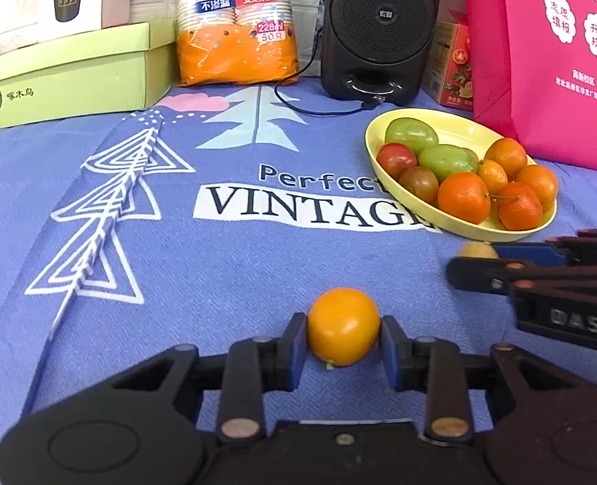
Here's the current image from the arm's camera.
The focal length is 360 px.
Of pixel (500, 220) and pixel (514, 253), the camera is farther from pixel (500, 220).
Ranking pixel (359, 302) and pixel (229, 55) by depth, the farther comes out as pixel (229, 55).
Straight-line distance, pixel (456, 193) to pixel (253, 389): 7.9 inches.
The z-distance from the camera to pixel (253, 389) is 3.1 inches.
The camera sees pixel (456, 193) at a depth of 8.9 inches.
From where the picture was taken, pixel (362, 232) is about 9.2 inches away.
